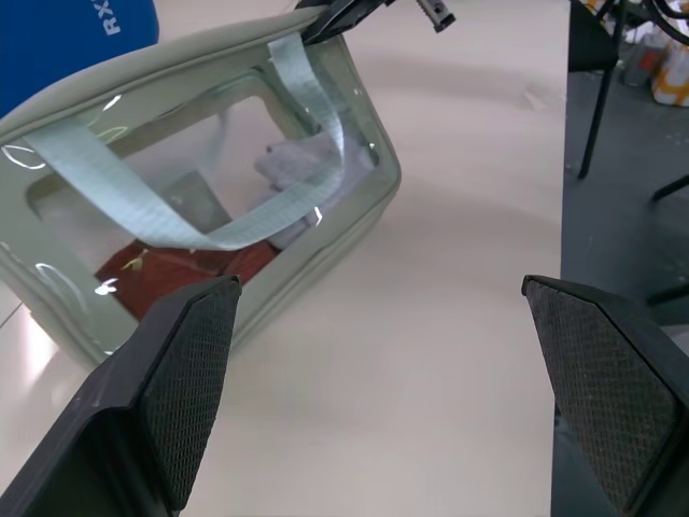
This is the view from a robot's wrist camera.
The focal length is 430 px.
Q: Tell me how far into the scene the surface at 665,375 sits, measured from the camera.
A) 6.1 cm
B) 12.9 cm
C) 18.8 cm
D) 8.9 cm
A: A
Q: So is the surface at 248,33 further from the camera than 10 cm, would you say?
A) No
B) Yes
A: B
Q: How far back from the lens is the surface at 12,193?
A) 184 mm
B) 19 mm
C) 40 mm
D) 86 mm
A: A
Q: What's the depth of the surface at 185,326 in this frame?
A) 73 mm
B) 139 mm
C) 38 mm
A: A
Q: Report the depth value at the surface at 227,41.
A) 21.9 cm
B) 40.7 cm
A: A
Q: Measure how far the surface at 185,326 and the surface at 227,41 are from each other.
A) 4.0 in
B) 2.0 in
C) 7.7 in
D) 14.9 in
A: C
